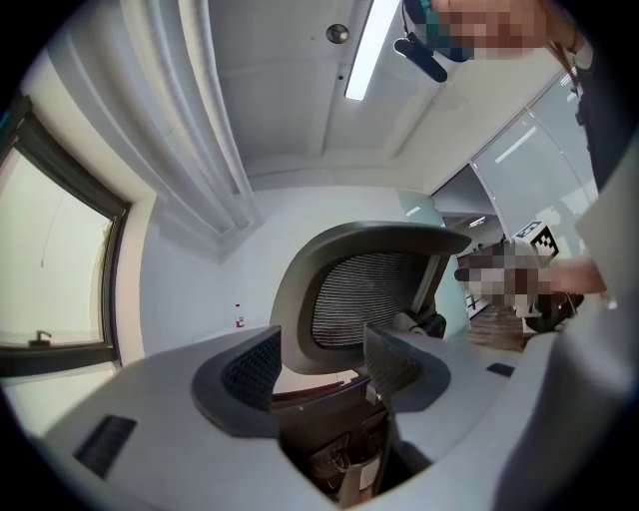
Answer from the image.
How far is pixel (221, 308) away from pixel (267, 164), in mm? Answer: 2160
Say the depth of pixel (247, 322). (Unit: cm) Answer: 139.3
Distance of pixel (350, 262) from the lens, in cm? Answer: 13.9
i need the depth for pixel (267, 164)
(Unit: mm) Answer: 2104
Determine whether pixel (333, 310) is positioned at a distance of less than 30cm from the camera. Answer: Yes
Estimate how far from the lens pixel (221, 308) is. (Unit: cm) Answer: 133.8
